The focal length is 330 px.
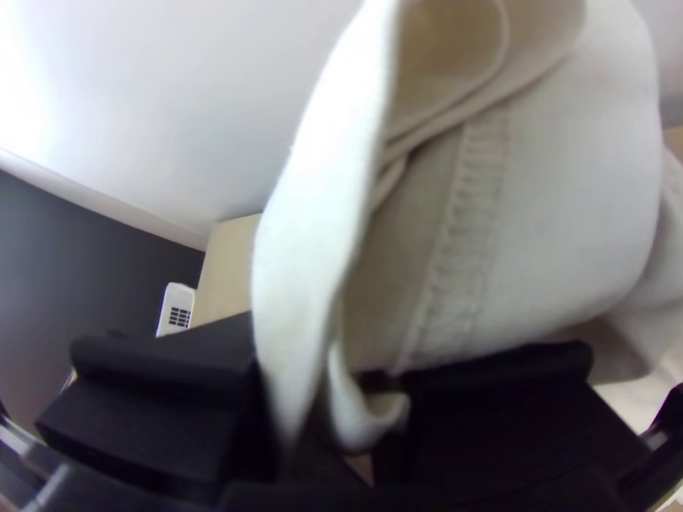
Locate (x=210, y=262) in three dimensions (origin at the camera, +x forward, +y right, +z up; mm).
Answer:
(963, -409, -26)

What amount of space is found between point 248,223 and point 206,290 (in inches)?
10.77

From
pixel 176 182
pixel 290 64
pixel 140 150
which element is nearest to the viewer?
pixel 290 64

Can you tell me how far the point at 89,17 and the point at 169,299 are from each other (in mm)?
1209

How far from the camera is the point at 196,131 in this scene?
20.33 inches

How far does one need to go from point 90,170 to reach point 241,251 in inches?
23.14

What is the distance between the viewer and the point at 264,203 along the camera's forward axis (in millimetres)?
806

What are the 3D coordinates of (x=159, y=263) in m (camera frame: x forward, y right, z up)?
(1.626, -1.012, -0.064)

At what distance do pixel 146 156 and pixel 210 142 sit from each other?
8.96 inches

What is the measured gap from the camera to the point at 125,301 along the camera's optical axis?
4.746 feet

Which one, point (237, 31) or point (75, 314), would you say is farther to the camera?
point (75, 314)

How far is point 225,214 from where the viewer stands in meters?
0.952

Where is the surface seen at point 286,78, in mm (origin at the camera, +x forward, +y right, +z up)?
(368, -71, 226)

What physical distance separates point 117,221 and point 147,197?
835 mm

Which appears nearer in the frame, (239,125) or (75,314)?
(239,125)

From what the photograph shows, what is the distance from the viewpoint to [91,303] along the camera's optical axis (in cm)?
132.4

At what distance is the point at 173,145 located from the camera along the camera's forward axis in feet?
1.891

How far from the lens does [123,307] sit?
56.35 inches

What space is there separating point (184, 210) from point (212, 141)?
1.744ft

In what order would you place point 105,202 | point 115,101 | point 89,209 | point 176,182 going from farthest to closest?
1. point 89,209
2. point 105,202
3. point 176,182
4. point 115,101

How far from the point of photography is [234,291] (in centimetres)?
77.2

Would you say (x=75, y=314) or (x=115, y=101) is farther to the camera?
(x=75, y=314)

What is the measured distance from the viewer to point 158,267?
1.616 meters
